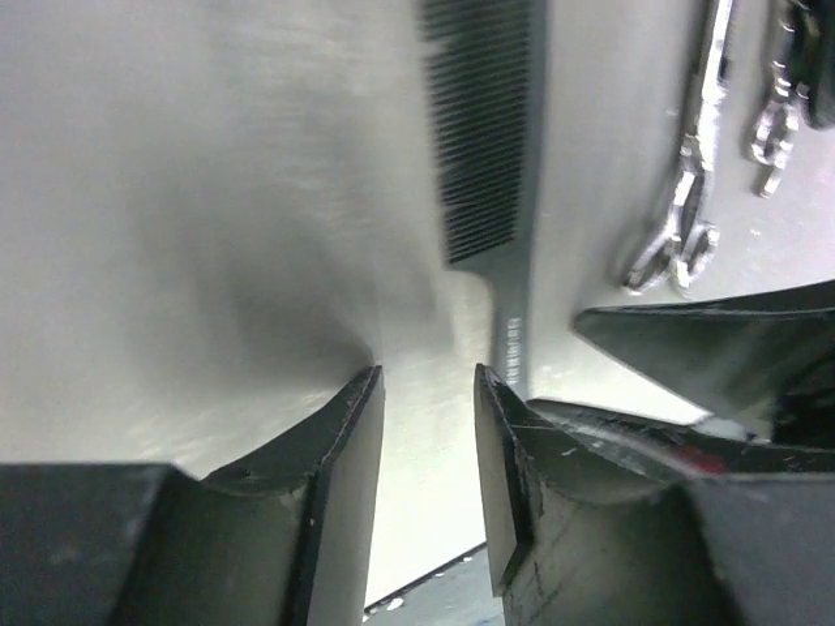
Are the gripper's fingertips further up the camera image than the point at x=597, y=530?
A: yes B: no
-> A: yes
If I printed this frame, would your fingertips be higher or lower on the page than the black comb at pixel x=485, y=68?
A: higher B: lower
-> B: lower
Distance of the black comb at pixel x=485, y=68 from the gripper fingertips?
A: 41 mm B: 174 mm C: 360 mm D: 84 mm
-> D: 84 mm
